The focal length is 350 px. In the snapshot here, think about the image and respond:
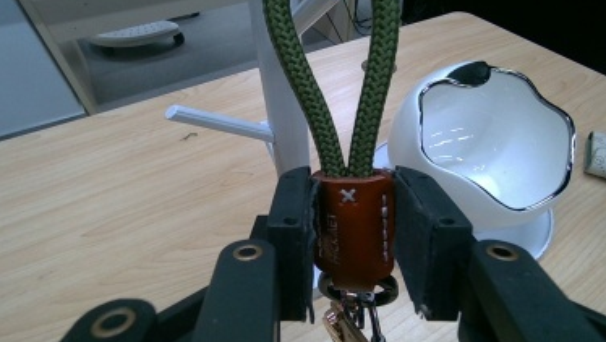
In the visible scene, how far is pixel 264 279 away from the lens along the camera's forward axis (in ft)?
0.207

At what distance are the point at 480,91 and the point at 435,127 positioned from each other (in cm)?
4.6

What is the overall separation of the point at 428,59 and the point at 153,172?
0.396 meters

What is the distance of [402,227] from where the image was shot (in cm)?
9.2

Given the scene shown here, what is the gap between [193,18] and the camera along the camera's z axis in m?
2.180

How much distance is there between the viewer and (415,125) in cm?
24.8

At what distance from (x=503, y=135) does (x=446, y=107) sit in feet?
0.184

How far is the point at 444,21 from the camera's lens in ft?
1.927

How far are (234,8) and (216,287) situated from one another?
2464mm

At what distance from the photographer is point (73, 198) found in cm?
34.1

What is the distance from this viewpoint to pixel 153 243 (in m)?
0.301

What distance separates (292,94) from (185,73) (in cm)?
172.6

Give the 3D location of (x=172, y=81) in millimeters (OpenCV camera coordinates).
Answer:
(-613, -419, 1685)

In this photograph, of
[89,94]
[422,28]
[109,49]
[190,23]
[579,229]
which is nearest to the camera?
[579,229]

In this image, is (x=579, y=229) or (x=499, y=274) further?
(x=579, y=229)

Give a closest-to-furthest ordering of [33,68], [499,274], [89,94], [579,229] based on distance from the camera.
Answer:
[499,274]
[579,229]
[33,68]
[89,94]

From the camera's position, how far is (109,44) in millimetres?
1776

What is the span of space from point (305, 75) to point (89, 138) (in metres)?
0.395

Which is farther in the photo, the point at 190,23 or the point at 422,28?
the point at 190,23

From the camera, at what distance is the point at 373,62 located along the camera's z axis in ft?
0.288

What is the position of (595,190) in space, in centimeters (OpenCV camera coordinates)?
(28.0, 1.9, 32.3)

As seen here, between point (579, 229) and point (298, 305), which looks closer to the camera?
point (298, 305)

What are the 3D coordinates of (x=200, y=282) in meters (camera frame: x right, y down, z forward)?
(-0.079, 0.087, 0.274)
